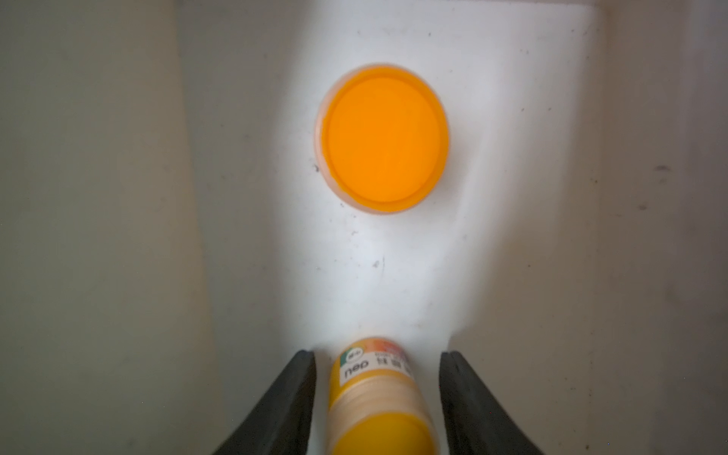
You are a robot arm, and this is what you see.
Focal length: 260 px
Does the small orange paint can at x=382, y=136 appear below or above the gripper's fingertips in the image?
Above.

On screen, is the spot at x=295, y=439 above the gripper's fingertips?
No.

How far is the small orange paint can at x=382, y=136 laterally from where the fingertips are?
3 millimetres right.

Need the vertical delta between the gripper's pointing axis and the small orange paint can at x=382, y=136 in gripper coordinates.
77 millimetres up.

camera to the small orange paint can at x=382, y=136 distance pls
Roughly 65 millimetres.

